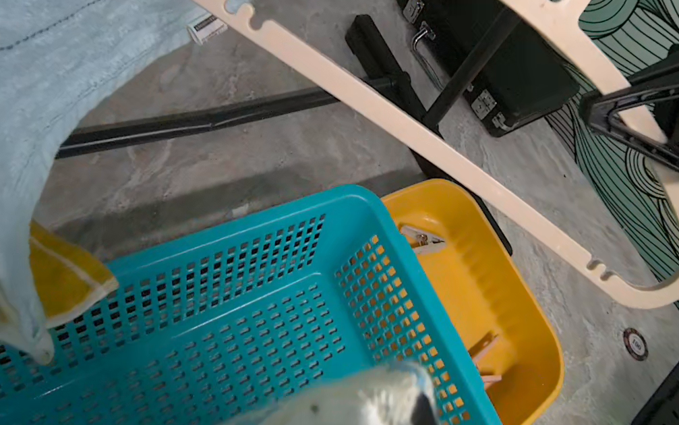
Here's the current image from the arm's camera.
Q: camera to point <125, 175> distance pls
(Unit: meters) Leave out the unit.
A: 0.473
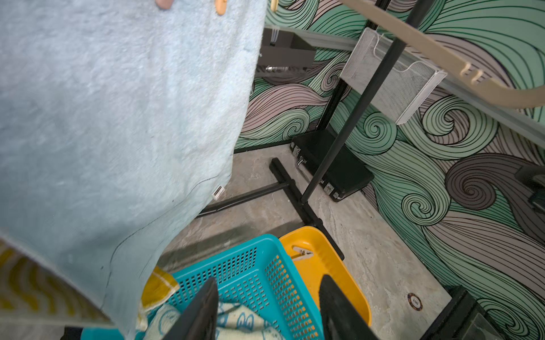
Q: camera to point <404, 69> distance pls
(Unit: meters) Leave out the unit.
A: 0.548
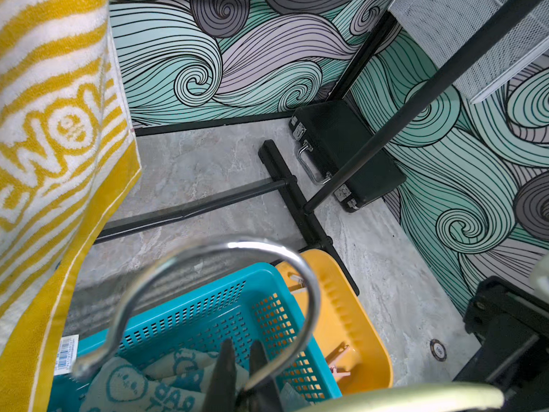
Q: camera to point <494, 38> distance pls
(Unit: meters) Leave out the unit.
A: 0.282
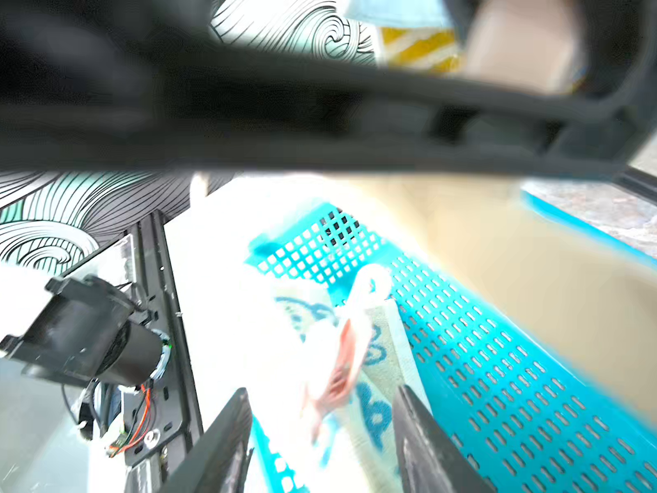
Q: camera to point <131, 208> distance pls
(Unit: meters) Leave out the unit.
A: 0.516
